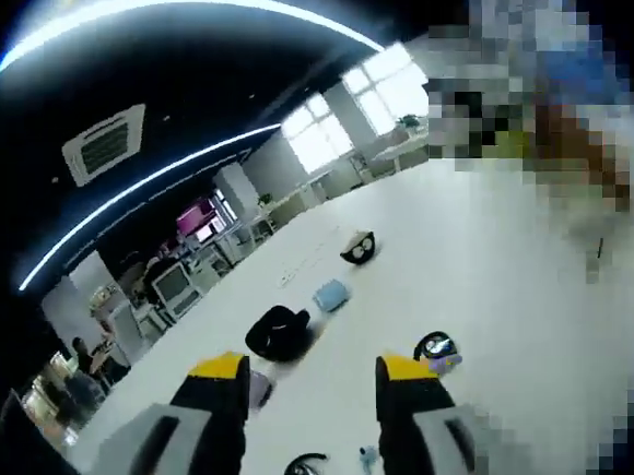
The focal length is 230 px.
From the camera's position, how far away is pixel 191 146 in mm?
3446

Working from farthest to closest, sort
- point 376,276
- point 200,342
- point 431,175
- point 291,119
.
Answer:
point 291,119 → point 431,175 → point 200,342 → point 376,276

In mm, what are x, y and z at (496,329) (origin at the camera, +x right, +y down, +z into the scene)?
(168, 82, 152)

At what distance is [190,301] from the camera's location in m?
2.283

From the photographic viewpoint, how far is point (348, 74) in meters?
3.995

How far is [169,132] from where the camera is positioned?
2.550 metres

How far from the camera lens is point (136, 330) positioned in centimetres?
116.3

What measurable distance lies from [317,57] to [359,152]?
2.296 meters

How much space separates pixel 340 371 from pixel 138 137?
2.883 meters

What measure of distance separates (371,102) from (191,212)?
3.980 m

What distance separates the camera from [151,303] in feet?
6.712

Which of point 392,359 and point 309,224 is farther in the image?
point 309,224

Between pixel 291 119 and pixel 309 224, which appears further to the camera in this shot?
pixel 291 119

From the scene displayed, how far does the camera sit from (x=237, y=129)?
4150 millimetres

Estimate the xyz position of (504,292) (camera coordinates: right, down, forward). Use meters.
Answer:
(0.199, 0.054, 0.179)

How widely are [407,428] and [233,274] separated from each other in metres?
1.022

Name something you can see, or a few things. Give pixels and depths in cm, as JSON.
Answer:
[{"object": "small pale-blue rounded case", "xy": [330, 295], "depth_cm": 34.4}, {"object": "long white table", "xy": [470, 288], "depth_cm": 21.8}, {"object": "black open earbud case", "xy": [280, 332], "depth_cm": 30.1}]

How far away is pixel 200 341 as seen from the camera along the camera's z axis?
1.683 ft
